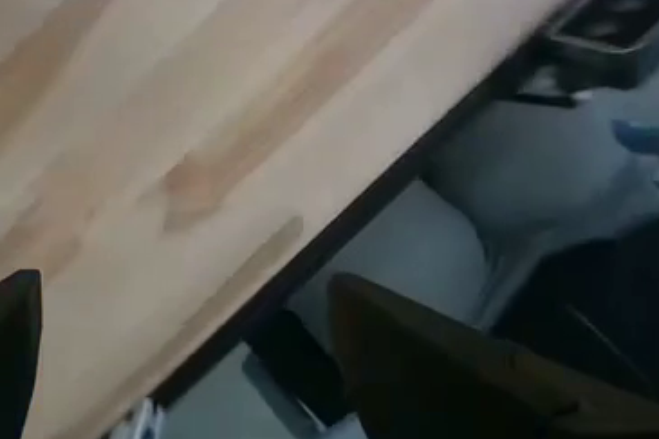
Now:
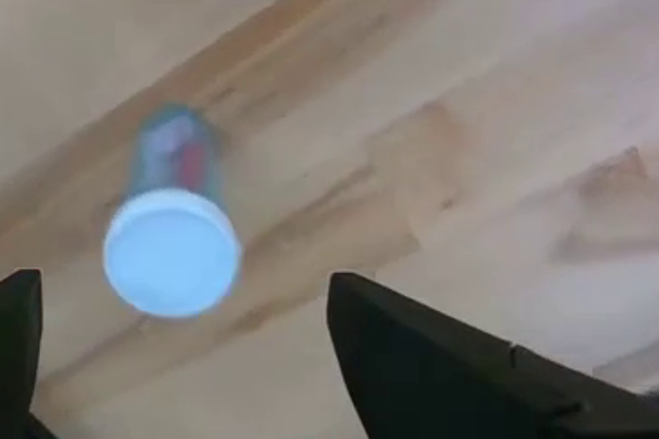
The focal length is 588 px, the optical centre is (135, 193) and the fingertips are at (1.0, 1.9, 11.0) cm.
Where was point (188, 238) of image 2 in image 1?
out of view
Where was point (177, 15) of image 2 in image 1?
out of view
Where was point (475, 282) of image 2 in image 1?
[127, 258]
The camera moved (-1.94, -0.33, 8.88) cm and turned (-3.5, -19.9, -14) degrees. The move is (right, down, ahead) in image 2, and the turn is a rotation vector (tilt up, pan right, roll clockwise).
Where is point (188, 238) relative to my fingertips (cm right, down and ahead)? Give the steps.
Same point in image 1: out of view, so can't triangulate
Depth ≈ 11.1 cm
Right of the camera = (x - centre x) * depth / focal length = (188 - 135) * 11.1 / 588 = 1.0 cm
Down from the camera = (y - centre y) * depth / focal length = (238 - 193) * 11.1 / 588 = 0.8 cm
From the fingertips = (right, down, depth) - fingertips = (1.0, 0.8, 11.1) - (1.0, 1.9, 11.0) = (0.0, -1.1, 0.1) cm
Would the fingertips close on that exact spot? yes
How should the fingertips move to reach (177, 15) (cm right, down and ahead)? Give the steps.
Same point in image 1: out of view, so can't triangulate
Depth ≈ 15.0 cm
Right of the camera = (x - centre x) * depth / focal length = (177 - 135) * 15.0 / 588 = 1.1 cm
Down from the camera = (y - centre y) * depth / focal length = (15 - 193) * 15.0 / 588 = -4.5 cm
From the fingertips = (right, down, depth) - fingertips = (1.1, -4.5, 15.0) - (1.0, 1.9, 11.0) = (0.1, -6.4, 4.0) cm
Would the fingertips close on that exact spot? no
